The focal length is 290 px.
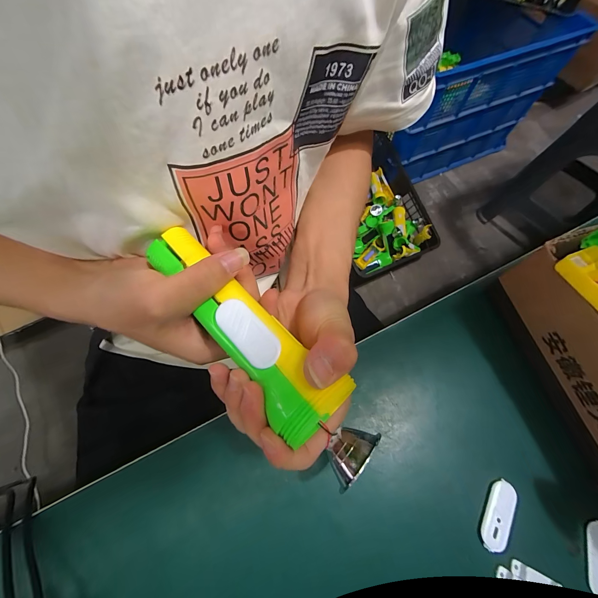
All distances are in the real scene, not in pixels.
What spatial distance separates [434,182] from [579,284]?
1.396m

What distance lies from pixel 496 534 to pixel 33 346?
133.5 centimetres

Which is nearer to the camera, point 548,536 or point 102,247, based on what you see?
point 102,247

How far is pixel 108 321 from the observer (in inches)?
6.95

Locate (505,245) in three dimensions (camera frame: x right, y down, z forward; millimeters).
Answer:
(892, -230, 1231)

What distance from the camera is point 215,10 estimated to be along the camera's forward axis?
0.121 meters

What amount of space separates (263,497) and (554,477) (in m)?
0.248

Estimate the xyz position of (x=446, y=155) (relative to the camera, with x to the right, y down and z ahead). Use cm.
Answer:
(70.4, -68.4, 136.3)

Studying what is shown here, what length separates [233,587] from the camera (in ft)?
0.666

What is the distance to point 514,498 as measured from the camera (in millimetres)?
230

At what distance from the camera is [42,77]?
0.382ft

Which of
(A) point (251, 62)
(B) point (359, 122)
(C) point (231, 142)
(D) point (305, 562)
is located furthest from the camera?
(B) point (359, 122)

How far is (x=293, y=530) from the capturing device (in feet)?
0.729

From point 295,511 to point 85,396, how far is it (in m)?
0.325

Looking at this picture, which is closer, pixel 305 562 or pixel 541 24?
pixel 305 562

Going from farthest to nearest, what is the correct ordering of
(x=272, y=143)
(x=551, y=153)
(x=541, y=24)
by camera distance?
(x=541, y=24)
(x=551, y=153)
(x=272, y=143)

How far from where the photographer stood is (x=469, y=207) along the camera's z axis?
1382 millimetres

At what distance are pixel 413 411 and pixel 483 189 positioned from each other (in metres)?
1.477

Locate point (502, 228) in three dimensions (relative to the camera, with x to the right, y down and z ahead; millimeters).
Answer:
(921, -320, 1291)

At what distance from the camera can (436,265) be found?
1.226 metres

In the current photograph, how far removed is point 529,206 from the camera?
1190 mm

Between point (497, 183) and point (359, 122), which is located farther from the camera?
point (497, 183)

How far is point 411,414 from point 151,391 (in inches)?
12.71
